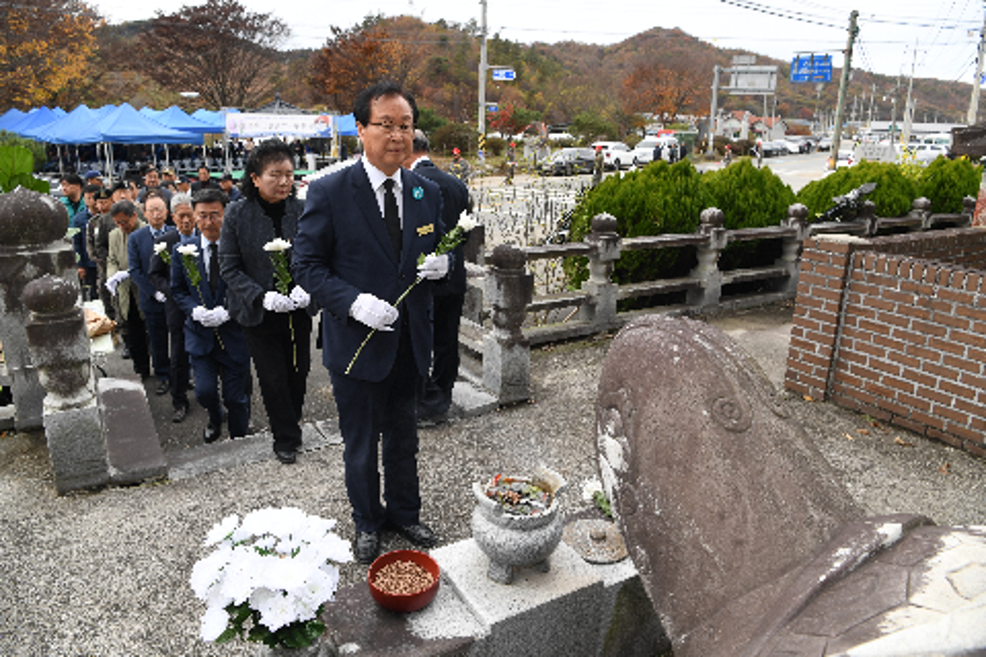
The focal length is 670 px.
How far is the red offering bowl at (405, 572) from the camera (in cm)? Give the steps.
Edge pixels: (367, 581), (440, 581)
Real span ≈ 27.4 cm
Span in the image = 440 − 367 = 73 px
Depth = focal length × real span ÷ span in the image = 670 × 27.4 ÷ 73 = 251.5 cm
